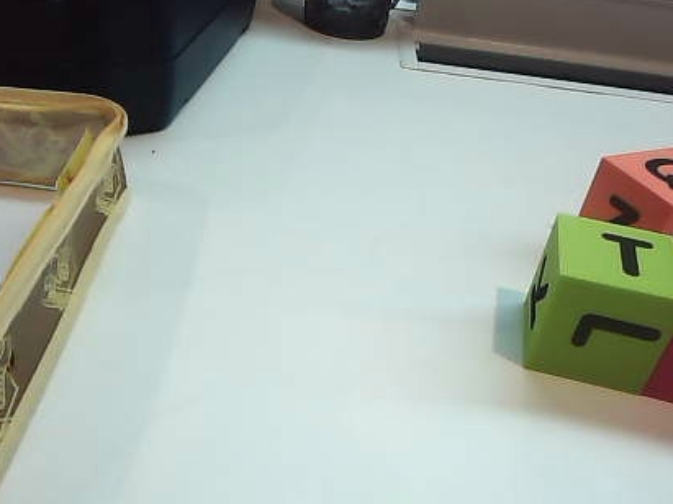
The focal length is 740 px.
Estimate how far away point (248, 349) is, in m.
0.308
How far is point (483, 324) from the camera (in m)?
0.340
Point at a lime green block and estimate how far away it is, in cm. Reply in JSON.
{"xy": [608, 298], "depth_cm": 29.1}
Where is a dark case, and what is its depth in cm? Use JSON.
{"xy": [128, 12], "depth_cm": 40.0}
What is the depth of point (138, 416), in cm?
27.2
